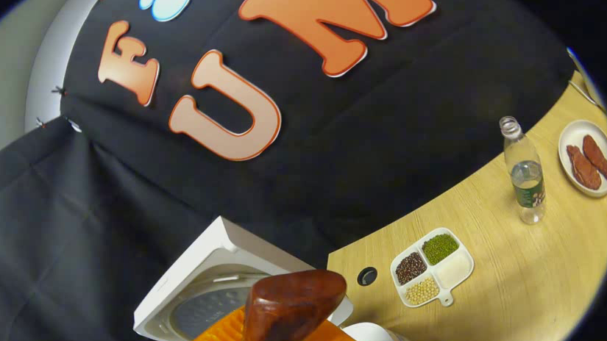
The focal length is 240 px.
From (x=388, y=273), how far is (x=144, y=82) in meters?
0.917

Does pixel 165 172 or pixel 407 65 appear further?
pixel 165 172

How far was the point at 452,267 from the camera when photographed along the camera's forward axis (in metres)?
0.365

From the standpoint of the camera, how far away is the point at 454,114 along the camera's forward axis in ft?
1.629

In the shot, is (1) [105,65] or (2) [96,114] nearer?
(1) [105,65]

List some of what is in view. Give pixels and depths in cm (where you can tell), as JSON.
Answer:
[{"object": "table", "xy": [514, 295]}, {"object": "spoon", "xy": [294, 306], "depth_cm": 6.4}, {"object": "cooker lid", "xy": [206, 288], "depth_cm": 18.8}, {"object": "water bottle", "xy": [522, 174]}]

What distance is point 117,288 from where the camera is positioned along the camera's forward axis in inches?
20.99

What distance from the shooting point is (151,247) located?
0.712 metres

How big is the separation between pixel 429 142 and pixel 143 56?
0.845 metres

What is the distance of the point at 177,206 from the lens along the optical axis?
0.769 m

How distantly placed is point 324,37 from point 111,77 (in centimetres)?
68.2

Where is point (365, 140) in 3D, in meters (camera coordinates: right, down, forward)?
(0.163, -0.092, 0.600)

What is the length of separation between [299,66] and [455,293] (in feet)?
2.082

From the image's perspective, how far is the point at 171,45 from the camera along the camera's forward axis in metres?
0.481

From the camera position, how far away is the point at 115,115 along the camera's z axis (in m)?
0.622

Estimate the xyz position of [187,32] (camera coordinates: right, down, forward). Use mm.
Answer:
(-273, -424, 461)

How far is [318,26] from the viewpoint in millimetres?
439

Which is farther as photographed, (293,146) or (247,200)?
(247,200)
